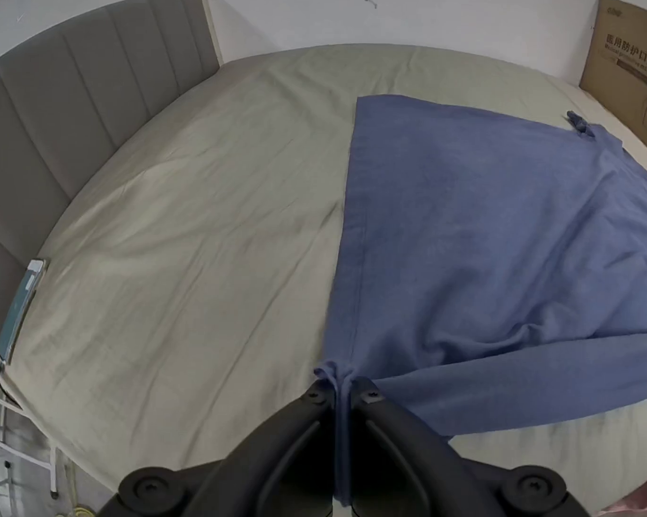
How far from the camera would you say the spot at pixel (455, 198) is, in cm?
approx. 22.6 cm
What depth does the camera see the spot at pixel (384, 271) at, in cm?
approx. 18.7 cm
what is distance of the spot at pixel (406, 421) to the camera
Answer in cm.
approx. 6.8 cm
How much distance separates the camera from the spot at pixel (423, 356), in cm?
approx. 14.3 cm
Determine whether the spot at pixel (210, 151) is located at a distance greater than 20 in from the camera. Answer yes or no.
no
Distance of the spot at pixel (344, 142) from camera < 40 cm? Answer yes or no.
yes
